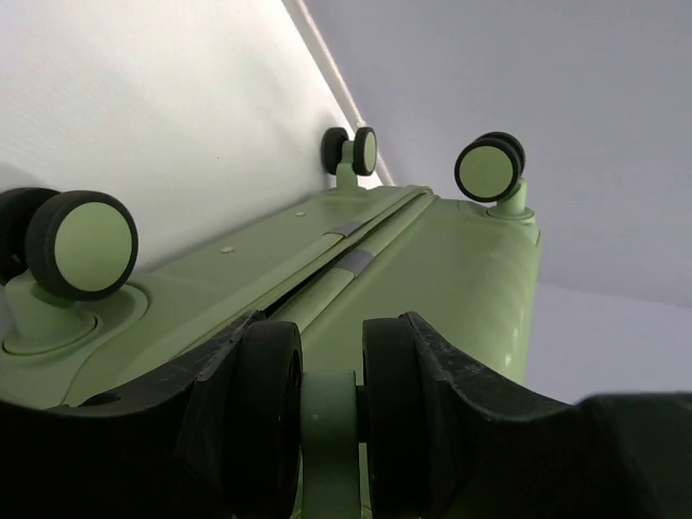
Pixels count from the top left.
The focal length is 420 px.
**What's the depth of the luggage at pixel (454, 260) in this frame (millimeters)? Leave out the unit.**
282

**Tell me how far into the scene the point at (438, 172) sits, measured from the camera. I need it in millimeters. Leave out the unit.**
651

